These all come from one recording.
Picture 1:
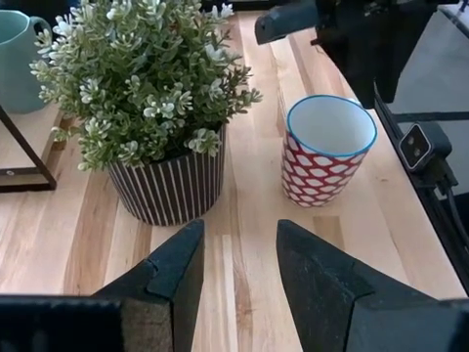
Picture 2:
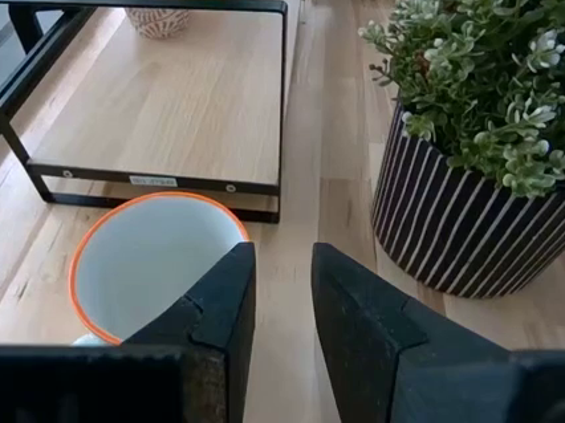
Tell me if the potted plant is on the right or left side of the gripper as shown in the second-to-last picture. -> left
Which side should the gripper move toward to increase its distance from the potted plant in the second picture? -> left
